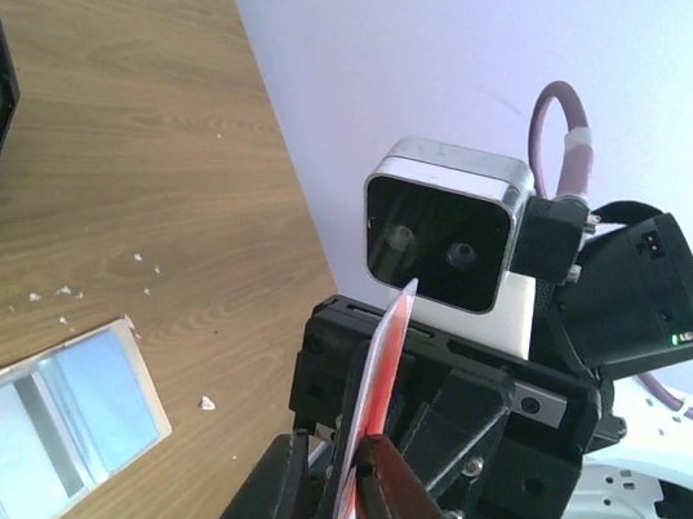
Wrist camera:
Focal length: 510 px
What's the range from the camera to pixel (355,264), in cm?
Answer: around 79.5 centimetres
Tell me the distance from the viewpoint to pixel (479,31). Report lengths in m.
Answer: around 0.670 metres
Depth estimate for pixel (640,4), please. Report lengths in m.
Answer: around 0.601 metres
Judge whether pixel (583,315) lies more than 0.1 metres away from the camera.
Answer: yep
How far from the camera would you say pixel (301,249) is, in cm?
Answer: around 70.3 centimetres
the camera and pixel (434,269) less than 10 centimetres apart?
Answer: nope
